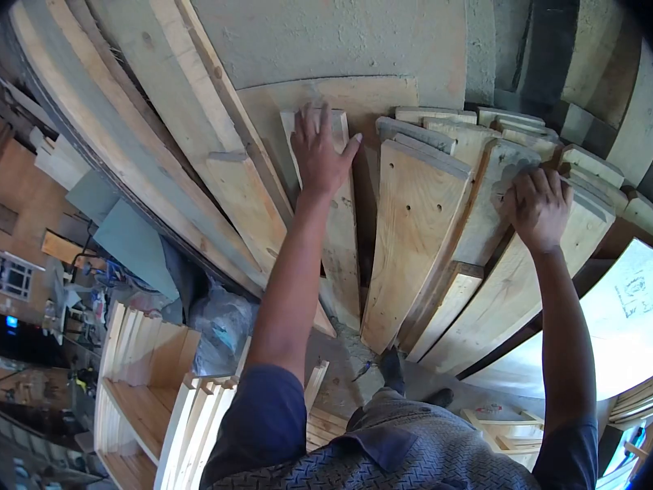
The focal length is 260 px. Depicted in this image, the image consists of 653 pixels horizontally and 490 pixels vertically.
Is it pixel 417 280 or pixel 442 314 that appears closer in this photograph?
pixel 417 280

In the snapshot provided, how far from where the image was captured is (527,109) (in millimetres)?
395

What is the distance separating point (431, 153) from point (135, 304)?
9.135 ft

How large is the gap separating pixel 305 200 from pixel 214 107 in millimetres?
250

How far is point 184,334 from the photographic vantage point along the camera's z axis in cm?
75.0

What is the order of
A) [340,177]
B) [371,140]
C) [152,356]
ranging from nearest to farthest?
[340,177] → [371,140] → [152,356]

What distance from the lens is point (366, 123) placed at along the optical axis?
0.46 m

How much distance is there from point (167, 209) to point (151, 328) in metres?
0.41

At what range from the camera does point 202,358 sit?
131.8 centimetres

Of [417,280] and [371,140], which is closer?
[371,140]

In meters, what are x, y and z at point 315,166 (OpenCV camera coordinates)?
(-0.016, -0.121, 0.377)

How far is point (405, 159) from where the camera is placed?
1.141 ft

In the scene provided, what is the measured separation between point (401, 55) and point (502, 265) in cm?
41.9

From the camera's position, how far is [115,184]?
621 millimetres

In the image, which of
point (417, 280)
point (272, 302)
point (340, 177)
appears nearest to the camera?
point (272, 302)

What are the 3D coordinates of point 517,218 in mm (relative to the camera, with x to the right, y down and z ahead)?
(285, -40, 298)

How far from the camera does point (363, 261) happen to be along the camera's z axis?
33.27 inches

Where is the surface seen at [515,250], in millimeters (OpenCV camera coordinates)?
(346, 8, 372)

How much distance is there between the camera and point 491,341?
2.024 feet

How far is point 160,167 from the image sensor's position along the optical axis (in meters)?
0.51

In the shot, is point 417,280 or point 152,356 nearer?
point 417,280

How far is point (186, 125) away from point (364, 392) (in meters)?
1.37

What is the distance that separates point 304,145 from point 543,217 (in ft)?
1.24
